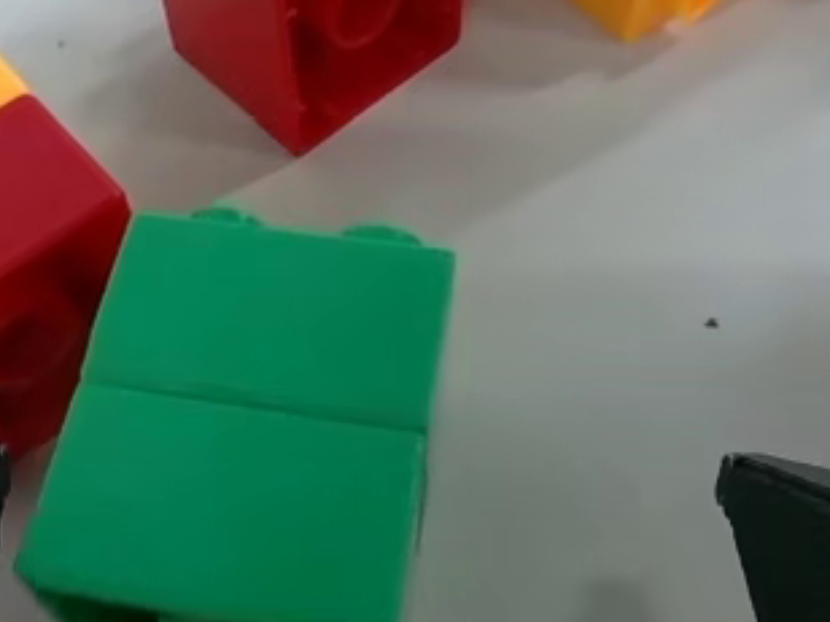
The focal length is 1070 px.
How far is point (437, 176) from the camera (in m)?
0.140
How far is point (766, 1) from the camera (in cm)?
14.7
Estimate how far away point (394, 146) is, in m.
0.143
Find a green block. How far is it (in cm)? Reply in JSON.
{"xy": [225, 311], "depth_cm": 10.0}
